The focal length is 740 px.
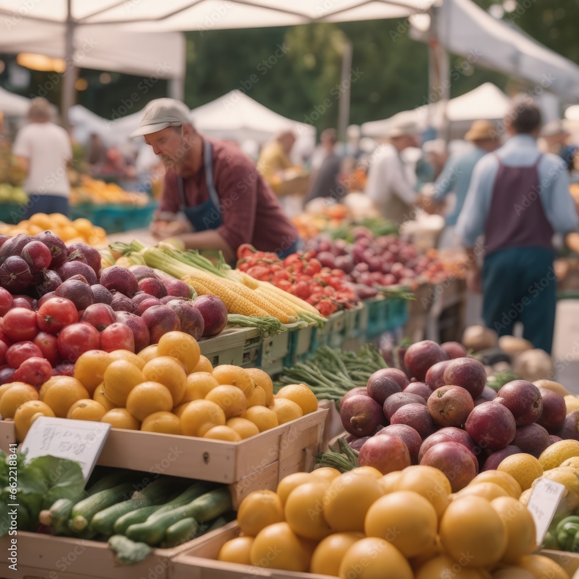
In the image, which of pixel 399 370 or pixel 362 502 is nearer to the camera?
pixel 362 502

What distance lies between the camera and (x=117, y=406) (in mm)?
2232

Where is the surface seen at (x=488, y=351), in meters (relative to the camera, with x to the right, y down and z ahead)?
(1.52, 0.47, 5.62)

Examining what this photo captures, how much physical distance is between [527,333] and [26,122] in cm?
1332

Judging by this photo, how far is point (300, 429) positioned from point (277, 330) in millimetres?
920

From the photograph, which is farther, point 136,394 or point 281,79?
point 281,79

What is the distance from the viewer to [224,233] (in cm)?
446

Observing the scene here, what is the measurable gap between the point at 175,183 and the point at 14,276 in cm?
210

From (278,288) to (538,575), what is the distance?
241 centimetres

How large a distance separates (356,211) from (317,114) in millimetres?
23548

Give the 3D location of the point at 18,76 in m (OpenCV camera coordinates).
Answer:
(-9.35, -7.35, 25.41)

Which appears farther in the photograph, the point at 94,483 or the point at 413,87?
the point at 413,87

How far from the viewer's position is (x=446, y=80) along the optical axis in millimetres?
9117

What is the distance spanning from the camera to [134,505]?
2.02 m

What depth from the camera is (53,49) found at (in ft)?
28.6

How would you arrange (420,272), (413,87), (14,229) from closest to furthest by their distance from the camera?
1. (14,229)
2. (420,272)
3. (413,87)

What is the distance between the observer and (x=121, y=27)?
26.1 ft

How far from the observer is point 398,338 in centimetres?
635

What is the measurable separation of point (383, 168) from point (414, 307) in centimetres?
251

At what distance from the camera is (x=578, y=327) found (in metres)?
9.64

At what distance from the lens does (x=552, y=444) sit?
2.46 m

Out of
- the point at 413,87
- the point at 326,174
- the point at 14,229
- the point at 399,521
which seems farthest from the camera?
the point at 413,87

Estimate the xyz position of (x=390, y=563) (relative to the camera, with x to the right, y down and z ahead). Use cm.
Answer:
(23, 63, 168)
